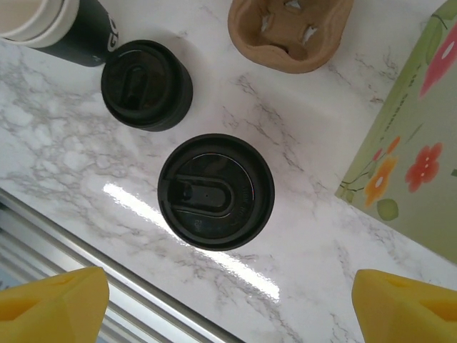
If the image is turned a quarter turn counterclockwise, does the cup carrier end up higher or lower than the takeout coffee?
Higher
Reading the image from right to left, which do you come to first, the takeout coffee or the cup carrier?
The cup carrier
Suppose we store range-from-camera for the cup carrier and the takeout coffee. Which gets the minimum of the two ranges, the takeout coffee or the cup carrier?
The takeout coffee
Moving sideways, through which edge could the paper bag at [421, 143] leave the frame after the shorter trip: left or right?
Right
